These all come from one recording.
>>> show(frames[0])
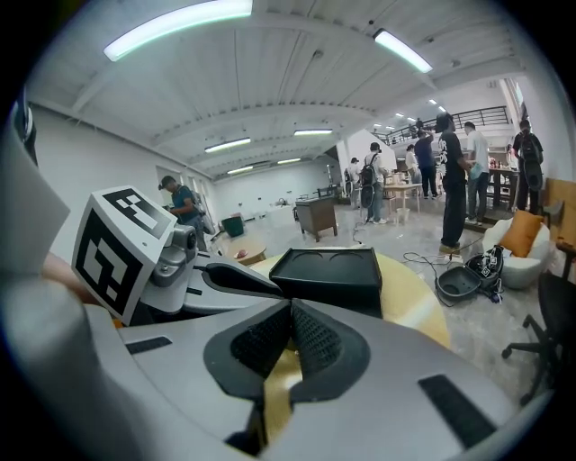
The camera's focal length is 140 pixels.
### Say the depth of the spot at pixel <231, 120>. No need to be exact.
Somewhere near 2.2 m.

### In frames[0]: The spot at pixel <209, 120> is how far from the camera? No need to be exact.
It's roughly 2.1 m from the lens.

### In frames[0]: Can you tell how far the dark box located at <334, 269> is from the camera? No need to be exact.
Close to 0.3 m.

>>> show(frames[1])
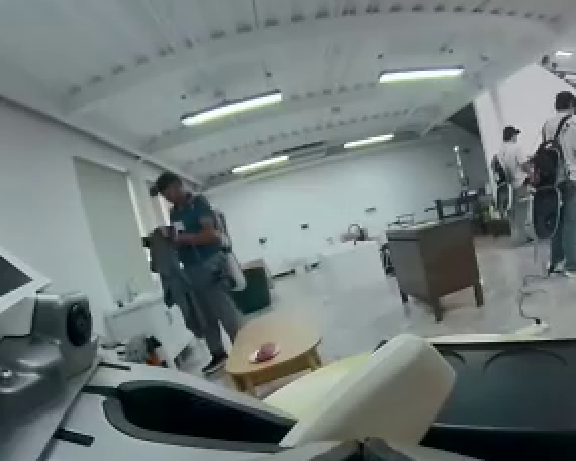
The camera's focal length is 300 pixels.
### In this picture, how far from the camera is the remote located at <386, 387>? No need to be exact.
The depth is 0.1 m.

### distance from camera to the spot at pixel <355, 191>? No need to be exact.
It's about 5.2 m away.

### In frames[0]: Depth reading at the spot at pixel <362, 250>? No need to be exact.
Approximately 0.4 m.

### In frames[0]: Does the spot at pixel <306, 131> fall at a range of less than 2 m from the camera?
No

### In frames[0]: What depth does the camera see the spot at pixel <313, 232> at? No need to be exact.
The spot at pixel <313, 232> sits about 2.5 m away.

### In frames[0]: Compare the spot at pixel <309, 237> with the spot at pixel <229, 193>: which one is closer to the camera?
the spot at pixel <309, 237>

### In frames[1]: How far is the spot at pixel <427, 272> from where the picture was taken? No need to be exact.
About 2.2 m.

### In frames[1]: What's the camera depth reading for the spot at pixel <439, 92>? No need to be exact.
4.8 m from the camera.

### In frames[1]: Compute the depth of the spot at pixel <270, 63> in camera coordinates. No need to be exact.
Its depth is about 3.5 m.

